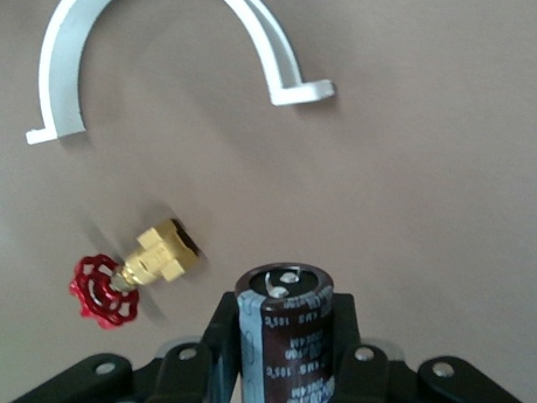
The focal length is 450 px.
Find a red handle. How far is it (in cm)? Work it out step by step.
Location: (110, 307)
Endpoints: (79, 262), (124, 323)
Apparent size = √((124 − 79)² + (323 − 262)²) = 76 px
Actual size ≈ 4.9 cm
Distance = focal length × actual size ÷ apparent size = 450 × 4.9 ÷ 76 = 29.0 cm
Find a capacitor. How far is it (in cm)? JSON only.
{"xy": [284, 298], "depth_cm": 13.3}
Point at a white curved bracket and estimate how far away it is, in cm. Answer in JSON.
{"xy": [84, 1], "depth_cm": 25.7}
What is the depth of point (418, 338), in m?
0.268
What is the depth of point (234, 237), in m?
0.288
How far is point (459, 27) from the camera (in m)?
0.221
